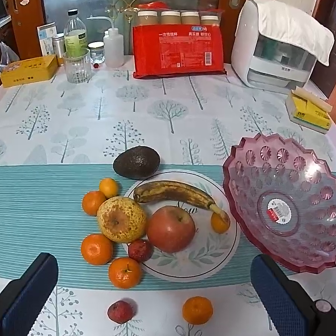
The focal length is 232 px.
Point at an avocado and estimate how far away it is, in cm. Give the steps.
Position in the image: (136, 162)
Edges: (113, 162), (160, 162)
Size in pixels = 160 − 113 = 47 px
Physical size ≈ 8.1 cm
Distance = focal length × physical size / size in pixels = 232 × 8.1 / 47 = 40.0 cm
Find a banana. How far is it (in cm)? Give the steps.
Position in the image: (179, 194)
Edges: (134, 188), (214, 201)
Size in pixels = √((214 − 134)² + (201 − 188)²) = 81 px
Physical size ≈ 12.7 cm
Distance = focal length × physical size / size in pixels = 232 × 12.7 / 81 = 36.4 cm
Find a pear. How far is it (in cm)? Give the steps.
Position in the image: (120, 219)
Edges: (112, 197), (132, 241)
Size in pixels = √((132 − 112)² + (241 − 197)²) = 48 px
Physical size ≈ 6.8 cm
Distance = focal length × physical size / size in pixels = 232 × 6.8 / 48 = 32.9 cm
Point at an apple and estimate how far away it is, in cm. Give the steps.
Position in the image: (170, 229)
Edges: (154, 212), (187, 246)
Size in pixels = √((187 − 154)² + (246 − 212)²) = 47 px
Physical size ≈ 6.7 cm
Distance = focal length × physical size / size in pixels = 232 × 6.7 / 47 = 33.1 cm
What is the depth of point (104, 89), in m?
0.576
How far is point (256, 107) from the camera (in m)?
0.572
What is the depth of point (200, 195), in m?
0.362
